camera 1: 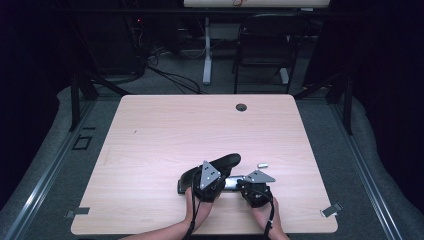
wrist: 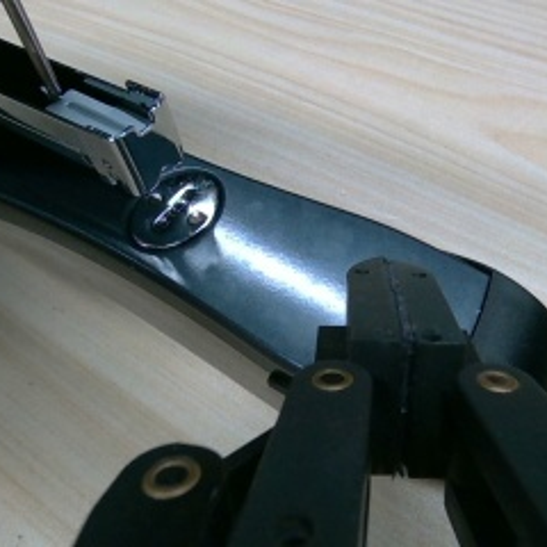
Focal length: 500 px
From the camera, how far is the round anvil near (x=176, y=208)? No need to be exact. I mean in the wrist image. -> 131 mm
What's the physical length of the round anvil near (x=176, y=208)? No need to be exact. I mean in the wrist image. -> 27 mm
